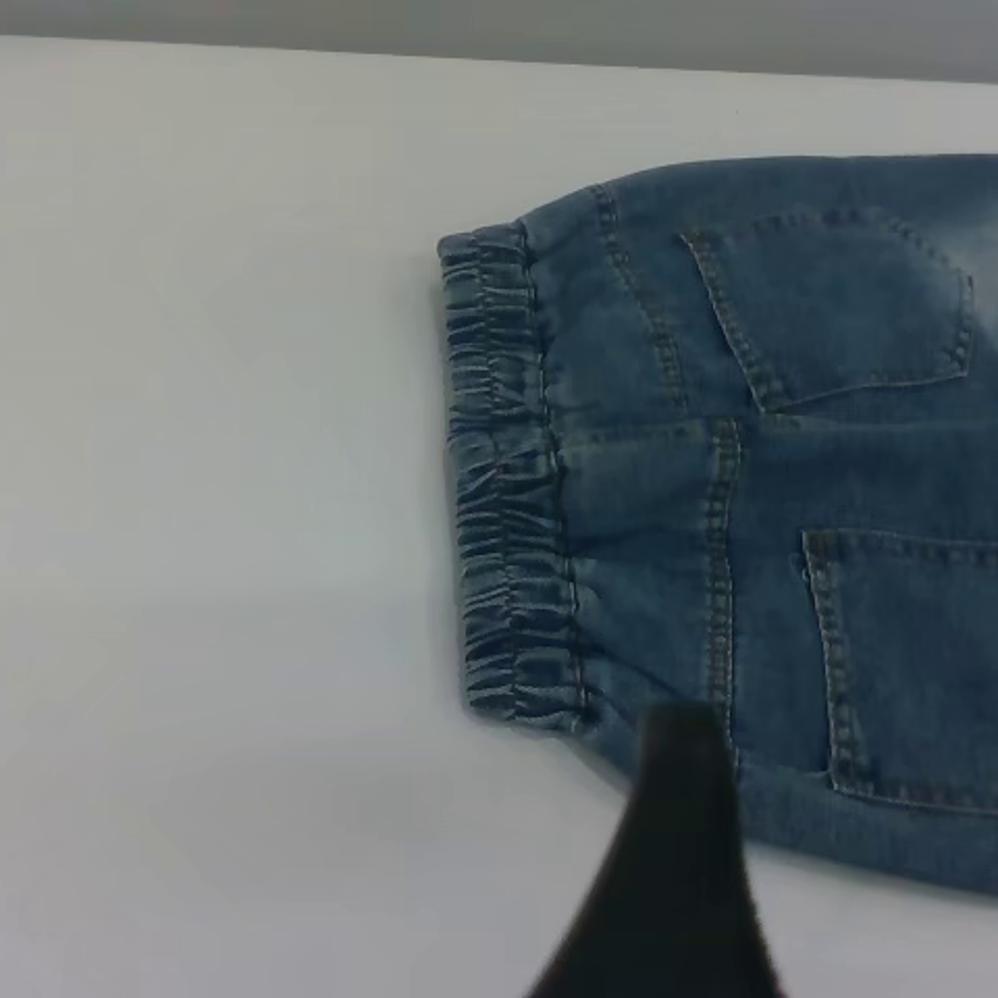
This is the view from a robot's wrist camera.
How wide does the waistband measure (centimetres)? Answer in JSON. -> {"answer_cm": 4.2}
